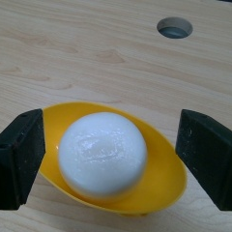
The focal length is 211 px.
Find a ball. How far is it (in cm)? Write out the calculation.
Pixel: (104, 153)
Opposite edges: (63, 173), (141, 134)
Size in pixels = sqrt((141 - 63)^2 + (173 - 134)^2) = 87 px
Actual size ≈ 6.1 cm
Depth = focal length * actual size / size in pixels = 211 * 6.1 / 87 = 14.8 cm
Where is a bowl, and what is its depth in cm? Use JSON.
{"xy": [166, 182], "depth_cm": 15.2}
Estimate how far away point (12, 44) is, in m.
0.32
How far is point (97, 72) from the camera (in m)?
0.27
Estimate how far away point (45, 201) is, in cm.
19.3
